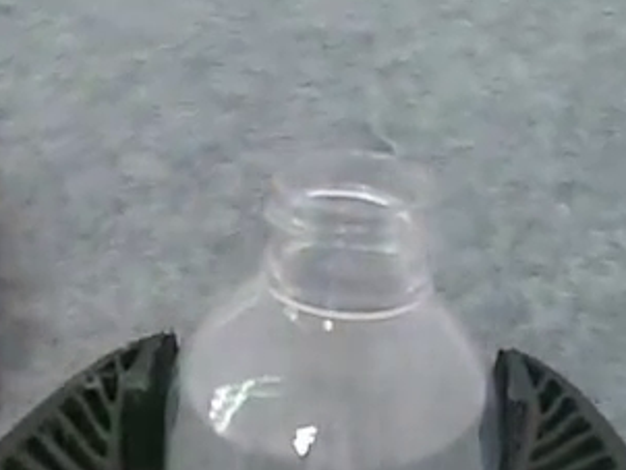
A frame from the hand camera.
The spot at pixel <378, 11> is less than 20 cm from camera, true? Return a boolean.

false

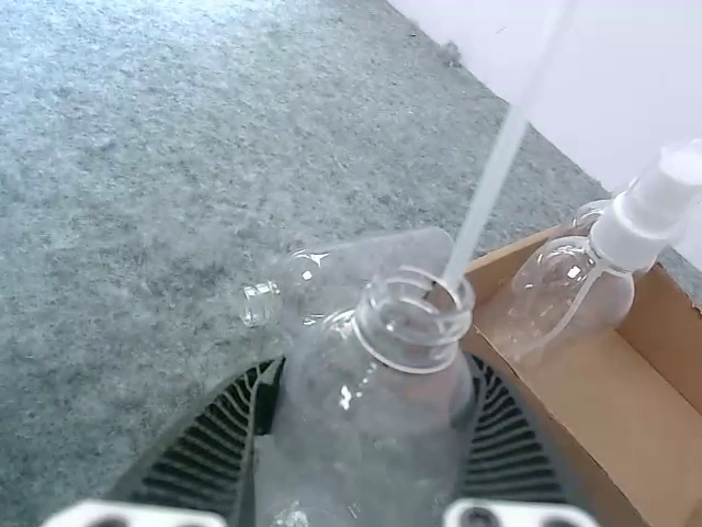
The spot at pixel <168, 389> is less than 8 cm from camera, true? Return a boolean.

false

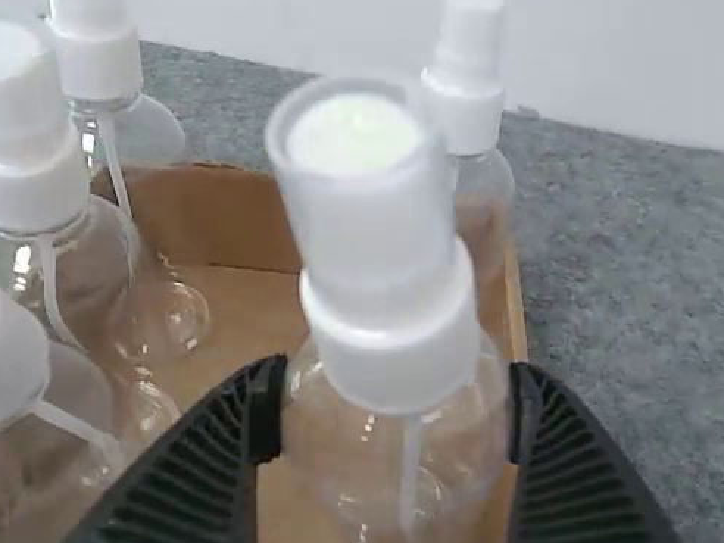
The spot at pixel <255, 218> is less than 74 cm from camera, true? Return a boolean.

true

